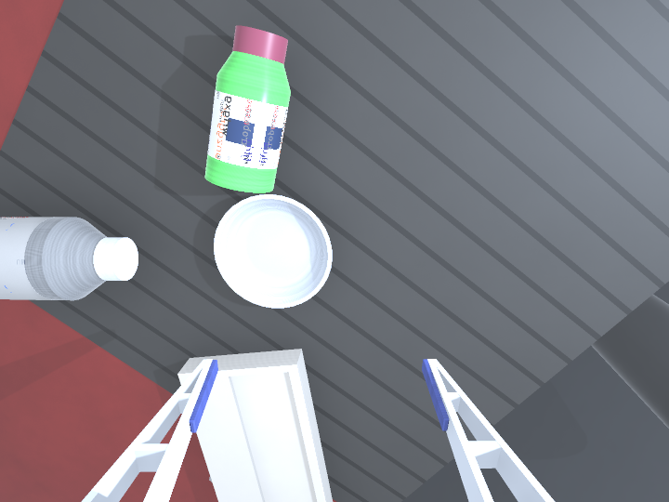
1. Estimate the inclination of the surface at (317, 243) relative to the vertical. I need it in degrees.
52
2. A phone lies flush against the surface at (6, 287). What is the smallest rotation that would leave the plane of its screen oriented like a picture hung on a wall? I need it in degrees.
68
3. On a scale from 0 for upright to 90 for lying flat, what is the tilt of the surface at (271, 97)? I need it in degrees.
45
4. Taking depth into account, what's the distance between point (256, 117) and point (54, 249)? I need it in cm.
15.6
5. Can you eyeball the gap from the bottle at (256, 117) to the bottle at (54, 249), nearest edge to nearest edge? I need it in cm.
7.5
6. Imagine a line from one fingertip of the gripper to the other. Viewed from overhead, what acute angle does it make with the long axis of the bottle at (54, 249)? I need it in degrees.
2
